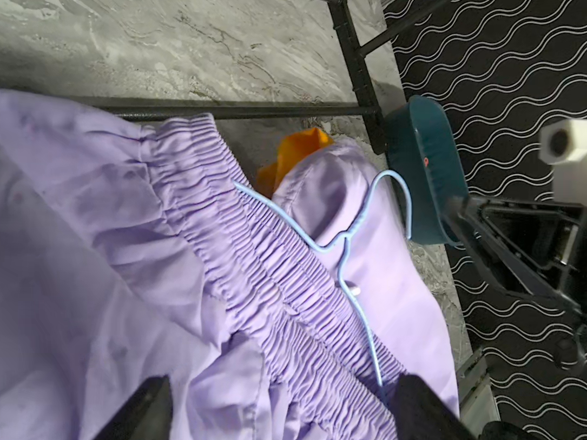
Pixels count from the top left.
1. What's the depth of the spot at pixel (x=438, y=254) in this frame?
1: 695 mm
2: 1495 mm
1
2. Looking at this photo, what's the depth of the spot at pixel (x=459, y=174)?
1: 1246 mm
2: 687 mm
2
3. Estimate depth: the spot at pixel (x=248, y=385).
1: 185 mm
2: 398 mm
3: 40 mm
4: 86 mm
1
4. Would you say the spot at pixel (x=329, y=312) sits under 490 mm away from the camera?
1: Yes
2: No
1
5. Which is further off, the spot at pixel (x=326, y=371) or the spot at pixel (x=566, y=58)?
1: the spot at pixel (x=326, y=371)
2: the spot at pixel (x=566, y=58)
2
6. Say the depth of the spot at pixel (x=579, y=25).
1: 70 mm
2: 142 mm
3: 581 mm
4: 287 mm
3
